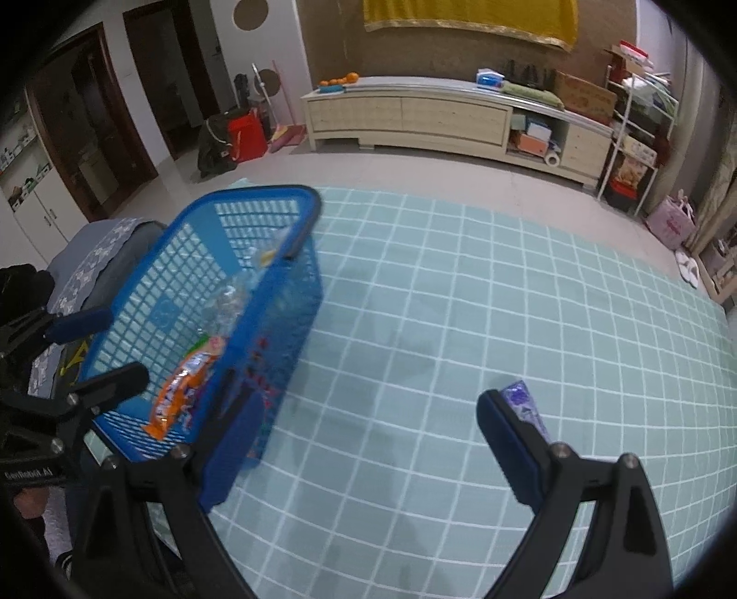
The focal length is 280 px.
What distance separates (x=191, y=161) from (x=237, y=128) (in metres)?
0.886

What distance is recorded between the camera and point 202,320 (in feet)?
0.988

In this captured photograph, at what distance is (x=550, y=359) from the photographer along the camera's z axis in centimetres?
25.4

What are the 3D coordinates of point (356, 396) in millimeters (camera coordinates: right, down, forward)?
(-13, 79, 256)

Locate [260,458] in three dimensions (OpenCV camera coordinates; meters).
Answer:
(-0.103, 0.137, 0.224)

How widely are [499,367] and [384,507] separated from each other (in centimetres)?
17.0

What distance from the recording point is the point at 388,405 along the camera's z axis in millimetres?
249

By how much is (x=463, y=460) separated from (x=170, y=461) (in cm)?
22.5

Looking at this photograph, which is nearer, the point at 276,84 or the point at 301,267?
the point at 301,267

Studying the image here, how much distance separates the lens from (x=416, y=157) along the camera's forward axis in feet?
4.319

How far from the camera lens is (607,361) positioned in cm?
23.9

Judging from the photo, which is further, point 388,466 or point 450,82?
point 450,82

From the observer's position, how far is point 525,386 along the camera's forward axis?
0.740 feet

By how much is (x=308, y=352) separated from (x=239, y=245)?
15.5 cm

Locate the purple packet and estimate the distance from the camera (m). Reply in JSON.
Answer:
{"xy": [525, 403], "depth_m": 0.214}

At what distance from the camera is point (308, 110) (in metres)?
1.259

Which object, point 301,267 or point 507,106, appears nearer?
point 301,267

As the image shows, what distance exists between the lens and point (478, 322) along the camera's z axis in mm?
287
